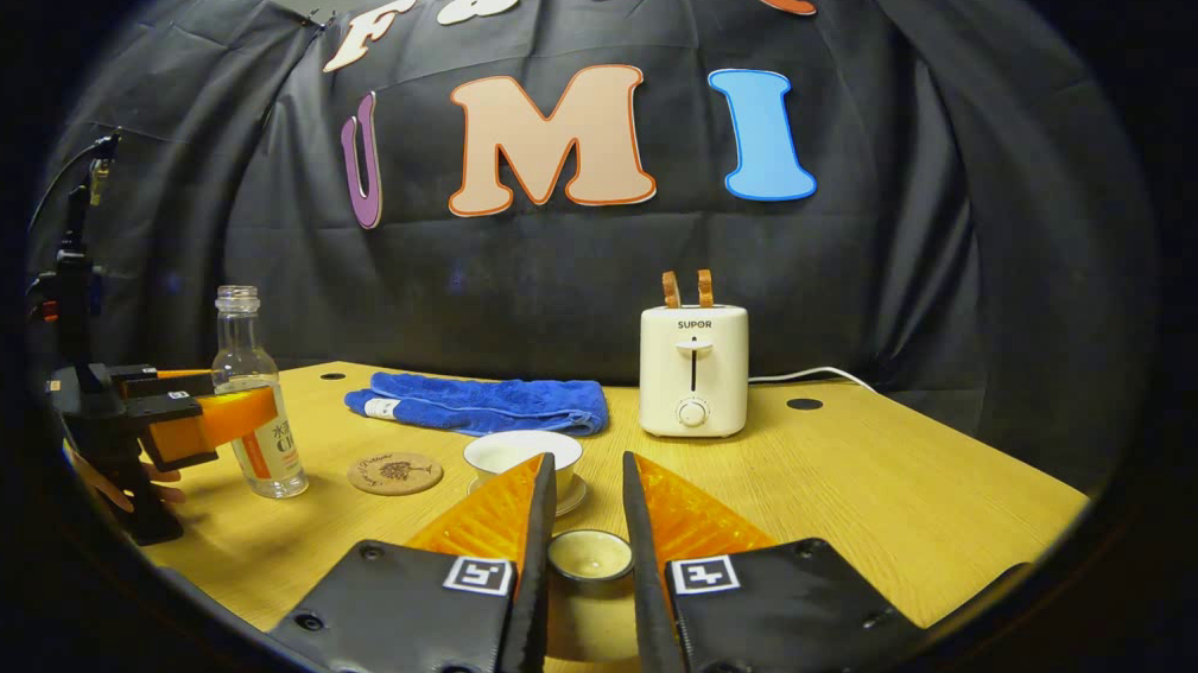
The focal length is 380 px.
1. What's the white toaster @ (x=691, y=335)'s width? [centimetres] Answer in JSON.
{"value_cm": 12.4}
